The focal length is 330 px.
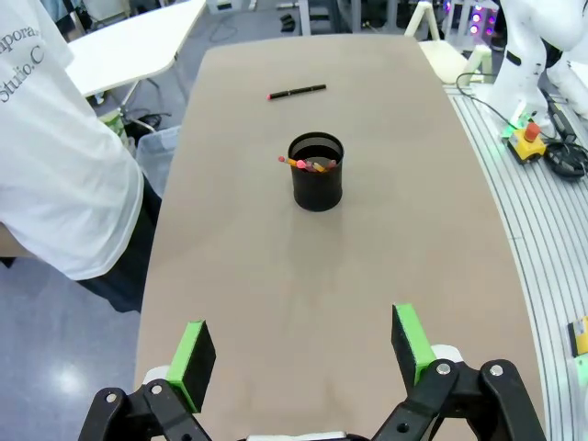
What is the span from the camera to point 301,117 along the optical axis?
657 mm

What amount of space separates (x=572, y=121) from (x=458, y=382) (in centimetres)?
119.3

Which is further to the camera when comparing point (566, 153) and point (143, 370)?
point (566, 153)

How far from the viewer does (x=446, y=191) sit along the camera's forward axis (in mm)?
538

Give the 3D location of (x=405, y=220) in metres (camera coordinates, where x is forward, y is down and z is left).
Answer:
(0.518, -0.015, -0.175)

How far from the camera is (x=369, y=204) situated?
53.9 cm

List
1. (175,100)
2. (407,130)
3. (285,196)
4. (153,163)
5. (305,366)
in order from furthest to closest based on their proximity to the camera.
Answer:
(175,100)
(153,163)
(407,130)
(285,196)
(305,366)

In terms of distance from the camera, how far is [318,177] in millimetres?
463

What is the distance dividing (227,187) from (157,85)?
2.372 metres

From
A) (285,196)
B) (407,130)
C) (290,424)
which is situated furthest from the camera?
(407,130)

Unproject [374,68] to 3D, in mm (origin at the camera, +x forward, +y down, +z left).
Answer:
(730, -391, -188)

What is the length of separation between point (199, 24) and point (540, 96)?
11.011 ft

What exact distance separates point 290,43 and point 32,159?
702mm

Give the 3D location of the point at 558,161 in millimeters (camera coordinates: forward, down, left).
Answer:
(682, -183, -698)

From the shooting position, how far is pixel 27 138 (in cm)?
38.8

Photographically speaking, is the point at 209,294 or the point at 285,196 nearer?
the point at 209,294

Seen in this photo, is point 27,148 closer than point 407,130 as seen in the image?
Yes

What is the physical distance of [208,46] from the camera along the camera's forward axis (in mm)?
2661

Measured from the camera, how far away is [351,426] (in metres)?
0.374

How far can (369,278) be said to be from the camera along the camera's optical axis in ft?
1.560

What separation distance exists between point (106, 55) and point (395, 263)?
1.193 m

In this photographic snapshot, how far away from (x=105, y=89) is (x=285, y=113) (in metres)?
0.629

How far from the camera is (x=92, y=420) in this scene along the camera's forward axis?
7.6 centimetres
